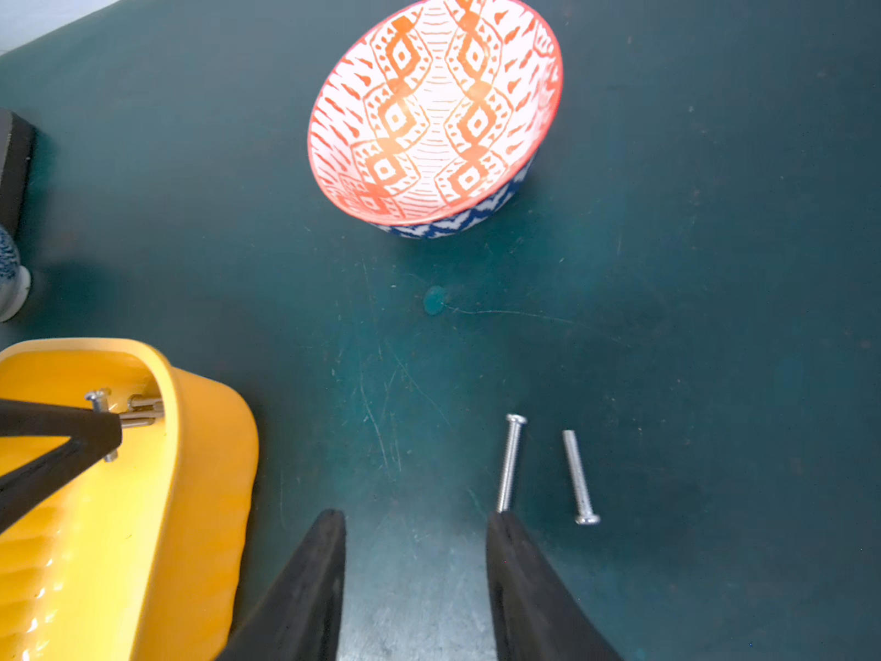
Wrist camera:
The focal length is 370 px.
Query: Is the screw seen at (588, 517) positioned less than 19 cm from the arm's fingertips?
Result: Yep
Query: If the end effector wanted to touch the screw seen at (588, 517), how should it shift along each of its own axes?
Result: Right: 7.2 cm; down: 4.0 cm; forward: 3.7 cm
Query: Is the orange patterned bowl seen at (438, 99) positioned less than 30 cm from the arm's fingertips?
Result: Yep
